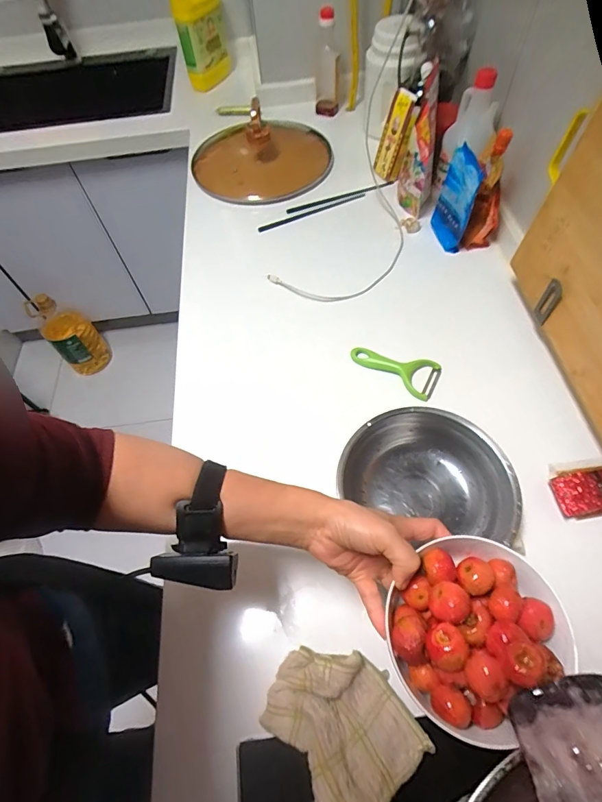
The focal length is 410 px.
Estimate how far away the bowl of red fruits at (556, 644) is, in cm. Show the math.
Opposite edges: (418, 547), (575, 674)
True size ≈ 15.0 cm
Apparent size = √((575 − 418)² + (674 − 547)²) = 202 px
Depth = focal length × true size / apparent size = 410 × 15.0 / 202 = 30.4 cm
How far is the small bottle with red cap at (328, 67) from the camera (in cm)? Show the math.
Opposite edges: (327, 5), (327, 117)
True size ≈ 25.5 cm
Apparent size = 117 − 5 = 112 px
Depth = focal length × true size / apparent size = 410 × 25.5 / 112 = 93.3 cm
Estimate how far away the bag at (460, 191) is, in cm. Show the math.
Opposite edges: (472, 151), (440, 245)
True size ≈ 16.8 cm
Apparent size = √((472 − 440)² + (245 − 151)²) = 99 px
Depth = focal length × true size / apparent size = 410 × 16.8 / 99 = 69.6 cm
